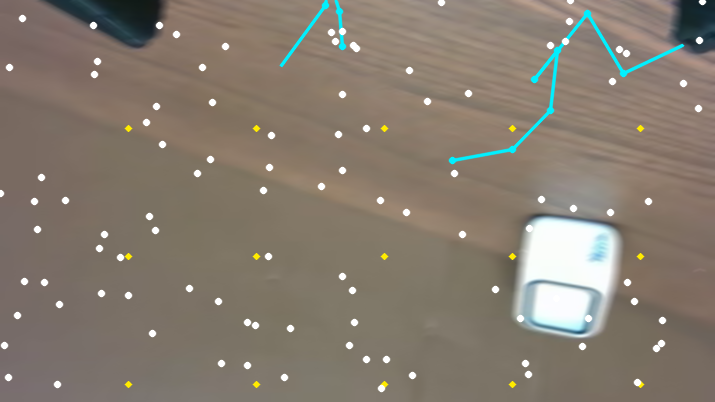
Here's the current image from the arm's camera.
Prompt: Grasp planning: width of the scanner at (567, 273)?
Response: 8.9 cm.

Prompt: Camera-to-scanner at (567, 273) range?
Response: 50.5 cm.

